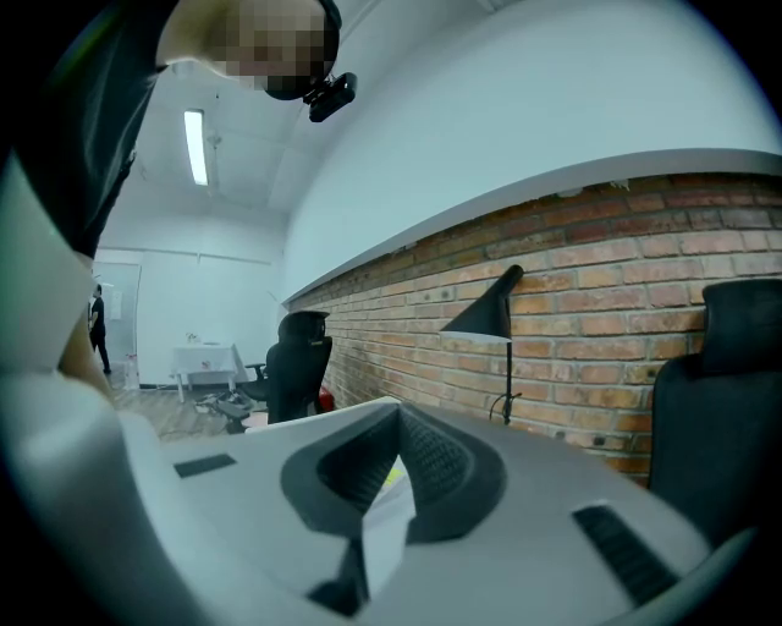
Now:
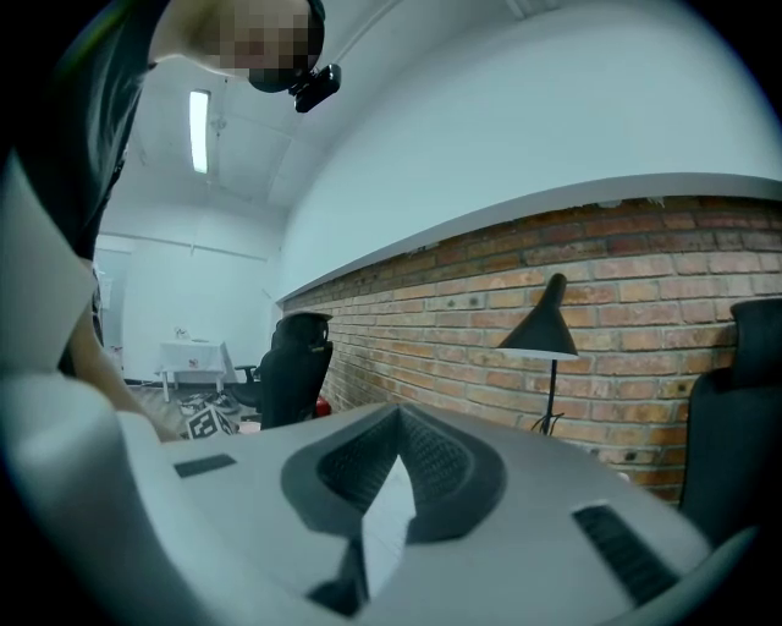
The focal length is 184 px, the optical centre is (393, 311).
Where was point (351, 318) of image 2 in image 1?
[347, 314]
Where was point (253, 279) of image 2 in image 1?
[259, 283]
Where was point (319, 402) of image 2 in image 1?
[322, 393]
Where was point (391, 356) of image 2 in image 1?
[381, 347]
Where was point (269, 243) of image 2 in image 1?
[272, 248]
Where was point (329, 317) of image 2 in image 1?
[327, 314]
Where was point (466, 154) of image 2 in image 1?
[431, 161]
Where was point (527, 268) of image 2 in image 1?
[489, 261]
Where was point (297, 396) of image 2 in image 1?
[300, 388]
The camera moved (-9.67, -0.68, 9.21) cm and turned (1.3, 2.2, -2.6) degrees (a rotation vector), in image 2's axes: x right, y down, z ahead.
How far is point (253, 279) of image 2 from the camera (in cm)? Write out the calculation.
In image 1: (259, 283)
Lens distortion: too large to triangulate
Estimated depth: about 252.7 cm
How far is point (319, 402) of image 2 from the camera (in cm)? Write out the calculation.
In image 1: (322, 393)
Lens distortion: too large to triangulate
Estimated depth: about 117.0 cm
